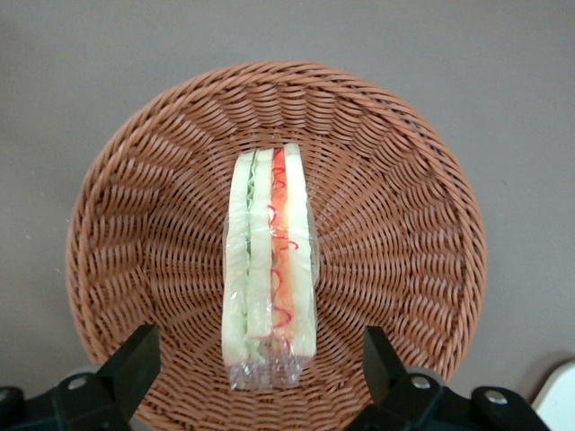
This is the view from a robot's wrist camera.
Between pixel [513, 200] and pixel [433, 162], the one more in the foreground is pixel [433, 162].
The round reddish-brown wicker basket seen at [413, 224] appears at a camera distance of 27.6 centimeters.
The depth of pixel [367, 254] is 28.3 centimeters.
Relative to the camera, pixel [331, 373] sits at a depth of 29.4 centimeters.
The scene depth at pixel [491, 358] is 31.5 centimeters.
A straight line from pixel [433, 162] to the round reddish-brown wicker basket seen at [413, 224] would be 6.2 centimeters long.
The vector from pixel [491, 358] to pixel [331, 373] has a length of 15.0 centimeters.
From the lens, pixel [279, 275] is about 18.7 centimeters away.
